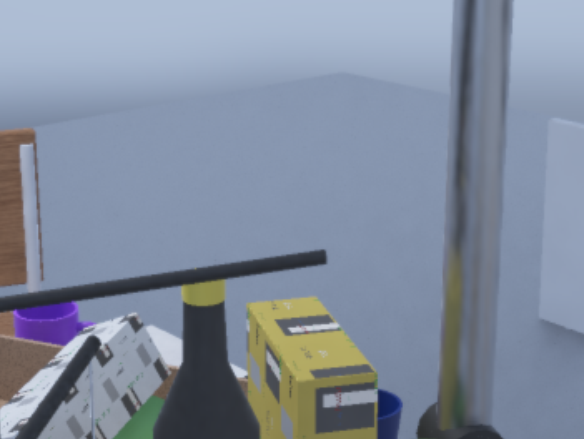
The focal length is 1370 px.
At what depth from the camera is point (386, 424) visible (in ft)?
3.968

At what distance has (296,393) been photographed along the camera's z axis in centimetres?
98.6

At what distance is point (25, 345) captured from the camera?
1.408 metres

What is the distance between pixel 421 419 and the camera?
114.4cm

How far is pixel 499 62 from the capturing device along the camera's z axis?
3.331ft

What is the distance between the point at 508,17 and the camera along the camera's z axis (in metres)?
1.009

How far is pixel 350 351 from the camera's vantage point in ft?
3.385
